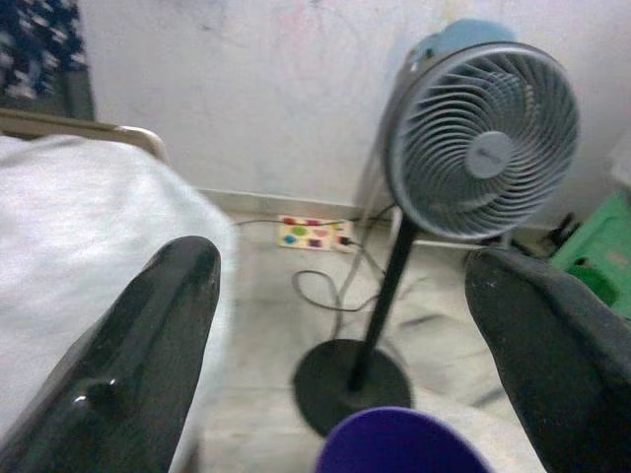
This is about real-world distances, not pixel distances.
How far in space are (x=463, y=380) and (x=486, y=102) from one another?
30.47 inches

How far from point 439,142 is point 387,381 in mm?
644

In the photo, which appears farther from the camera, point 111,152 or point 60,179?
point 111,152

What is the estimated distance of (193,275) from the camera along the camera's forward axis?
80 mm

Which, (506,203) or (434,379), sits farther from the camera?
(434,379)

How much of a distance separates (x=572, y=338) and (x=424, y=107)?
18.41 inches

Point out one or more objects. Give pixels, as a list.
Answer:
- bin (400,443)

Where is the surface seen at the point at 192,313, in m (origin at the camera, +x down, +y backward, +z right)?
(0.015, -0.079, -0.025)

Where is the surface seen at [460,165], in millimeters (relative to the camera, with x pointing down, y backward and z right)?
(-94, -521, 186)

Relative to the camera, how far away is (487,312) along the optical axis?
0.094 meters

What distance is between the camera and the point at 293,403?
2.950 ft

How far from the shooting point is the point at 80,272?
16.9cm

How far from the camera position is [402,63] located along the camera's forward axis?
1274 millimetres

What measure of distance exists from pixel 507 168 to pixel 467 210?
0.073 meters

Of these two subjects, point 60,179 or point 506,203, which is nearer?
point 60,179

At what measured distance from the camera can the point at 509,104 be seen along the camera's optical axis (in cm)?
50.0

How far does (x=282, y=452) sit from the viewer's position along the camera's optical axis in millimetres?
825

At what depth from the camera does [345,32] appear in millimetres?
1209
